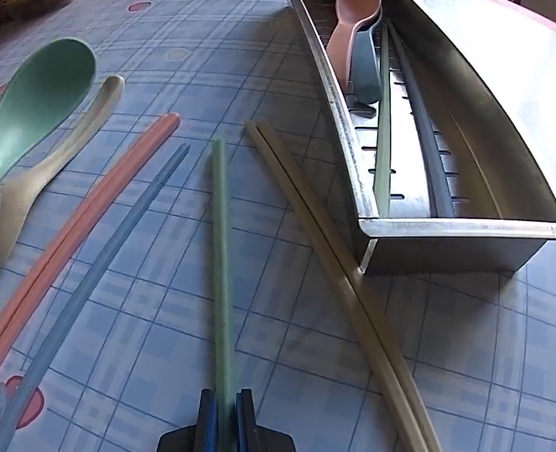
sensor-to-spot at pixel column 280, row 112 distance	21.0 cm
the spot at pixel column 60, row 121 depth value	15.8 cm
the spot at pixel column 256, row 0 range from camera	31.5 cm
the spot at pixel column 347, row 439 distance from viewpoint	11.4 cm
